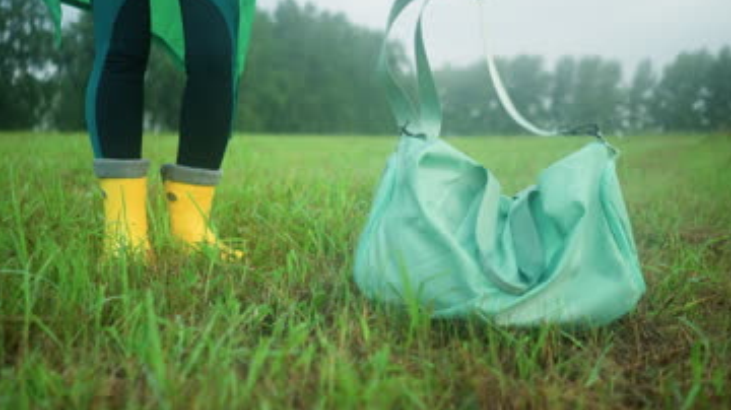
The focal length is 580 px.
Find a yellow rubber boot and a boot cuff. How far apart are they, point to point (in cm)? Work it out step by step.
Yellow rubber boot: at (124, 210), depth ≈ 108.7 cm
Boot cuff: at (189, 175), depth ≈ 115.7 cm
Difference across the image ≈ 12.3 cm
Depth difference = 115.7 − 108.7 = 7.0 cm
Straight-line distance = √(difference across the image² + depth difference²) = √(12.3² + 7.0²) = 14.2 cm
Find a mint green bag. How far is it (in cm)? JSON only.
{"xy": [492, 230], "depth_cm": 91.0}
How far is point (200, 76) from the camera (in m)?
1.11
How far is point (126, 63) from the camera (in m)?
1.11
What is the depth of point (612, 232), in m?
0.89
